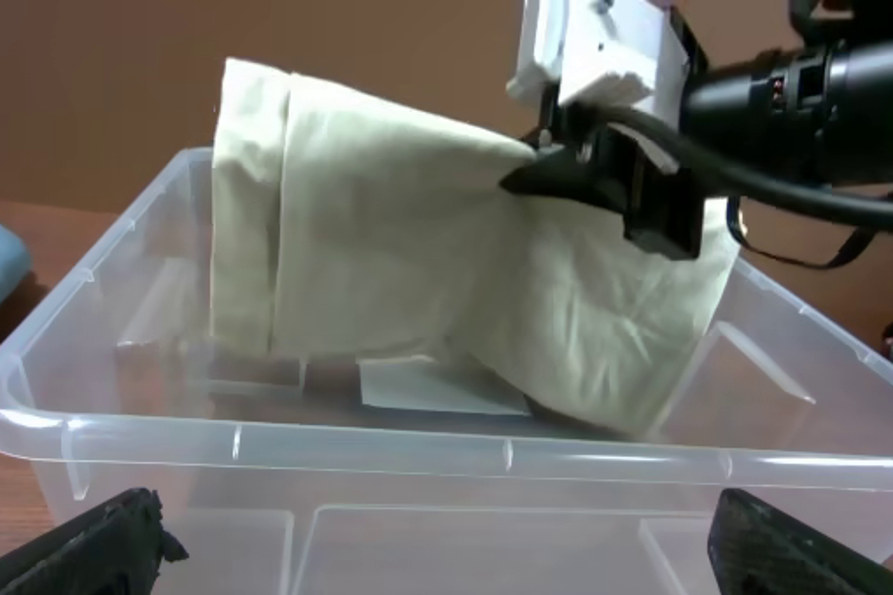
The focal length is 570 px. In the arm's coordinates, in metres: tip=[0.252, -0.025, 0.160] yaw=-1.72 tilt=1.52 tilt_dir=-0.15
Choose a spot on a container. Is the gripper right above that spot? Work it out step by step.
Container: at (366, 518)
Spot straight below the gripper: below the image
Error right in the image ≈ -0.008 m
Error up in the image ≈ 0.072 m
Image right, in the arm's axes = (cos(yaw), sin(yaw)) = (cos(-1.72), sin(-1.72)) = (-0.149, -0.989)
Image up, in the arm's axes = (-sin(yaw), cos(yaw)) = (0.989, -0.149)
Move = error right × image right + error up × image up = -0.008 × (-0.149, -0.989) + 0.072 × (0.989, -0.149) = (0.072, -0.003) m
Goal = tip + move = (0.252, -0.025) + (0.072, -0.003) = (0.324, -0.028) m
Length of the move = √(0.072² + (-0.003)²) = 0.072 m
Lined up (within 0.02 m)? 0.072 ≥ 0.02, so no
